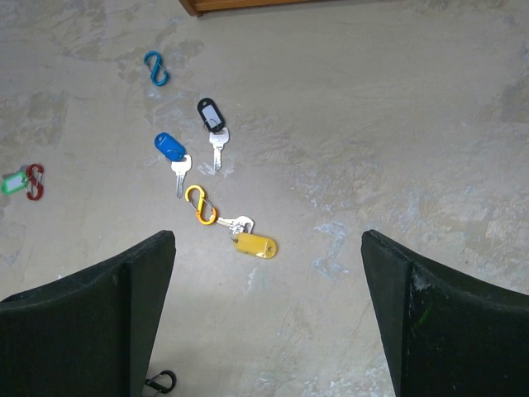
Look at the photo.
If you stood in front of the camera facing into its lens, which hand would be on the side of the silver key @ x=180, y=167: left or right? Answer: right
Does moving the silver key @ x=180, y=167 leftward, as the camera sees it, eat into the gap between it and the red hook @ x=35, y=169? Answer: yes
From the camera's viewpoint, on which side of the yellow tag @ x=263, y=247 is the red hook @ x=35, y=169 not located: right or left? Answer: right
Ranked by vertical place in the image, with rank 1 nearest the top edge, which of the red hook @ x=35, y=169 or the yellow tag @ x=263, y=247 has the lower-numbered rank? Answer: the red hook
